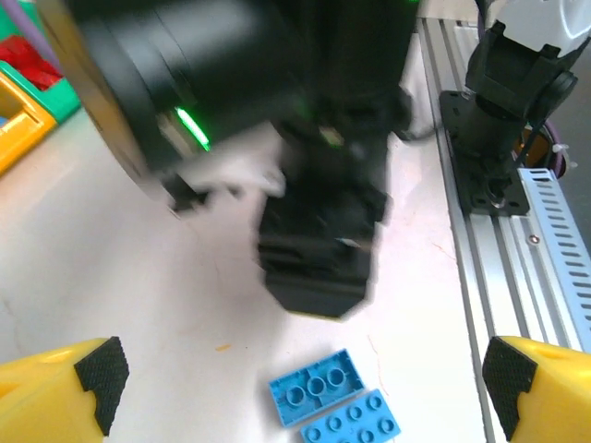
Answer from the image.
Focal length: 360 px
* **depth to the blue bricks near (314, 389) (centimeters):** 26
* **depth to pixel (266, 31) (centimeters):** 9
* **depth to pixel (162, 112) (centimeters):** 8
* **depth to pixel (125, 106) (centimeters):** 8
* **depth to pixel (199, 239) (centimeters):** 35
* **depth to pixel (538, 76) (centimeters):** 30
